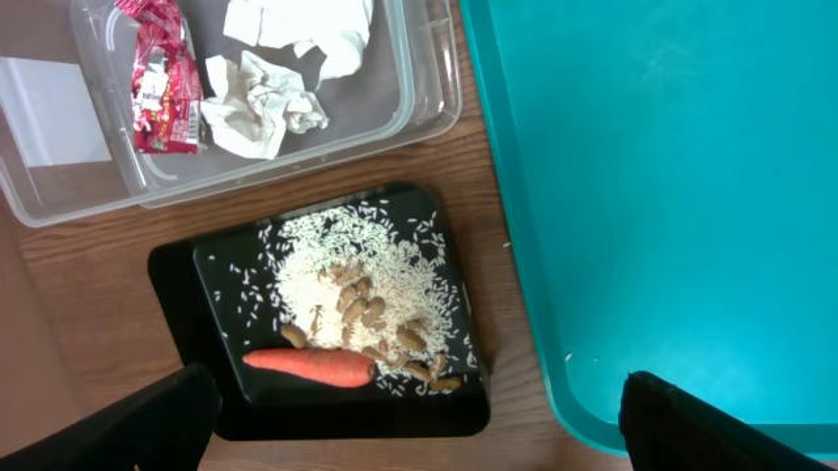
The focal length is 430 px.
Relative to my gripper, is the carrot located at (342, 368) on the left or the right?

Should be left.

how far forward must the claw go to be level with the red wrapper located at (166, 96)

27.3 centimetres forward.

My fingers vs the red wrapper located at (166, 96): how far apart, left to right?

19.8 centimetres to the left to line up with the red wrapper located at (166, 96).

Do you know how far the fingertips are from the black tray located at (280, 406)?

roughly 35.9 centimetres

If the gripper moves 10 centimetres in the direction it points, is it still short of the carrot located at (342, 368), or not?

Yes.

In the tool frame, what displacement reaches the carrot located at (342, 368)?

The fingertips will meet the carrot located at (342, 368) after a gripper-frame move of 6.3 centimetres to the left, 17.6 centimetres down and 19.2 centimetres forward.

